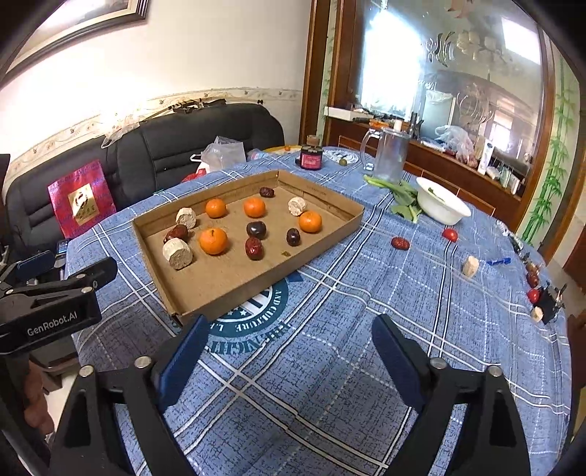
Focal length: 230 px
> distance camera the desk at (330, 366)
[1] 26.9cm
[2] 18.1cm
2
> distance camera the spot at pixel (427, 121)
[1] 80.4cm
[2] 147.3cm
[3] 269.9cm
3
> distance camera the spot at pixel (195, 137)
[1] 57.6cm
[2] 103.7cm
[3] 32.0cm
2
> distance camera the spot at pixel (436, 178)
[1] 84.5cm
[2] 13.9cm
[3] 46.3cm
[4] 25.3cm
1
> distance camera the spot at pixel (199, 83)
[1] 104.0cm
[2] 14.2cm
[3] 27.6cm
[4] 53.6cm
1
> distance camera the spot at pixel (220, 80)
[1] 67.4cm
[2] 110.9cm
2
> In this picture, how far from the camera is the spot at pixel (331, 173)?
[1] 118.4cm
[2] 55.2cm
[3] 543.7cm
[4] 253.7cm
2
> What is the depth value of the spot at pixel (436, 178)?
[1] 84.4cm
[2] 52.6cm
1
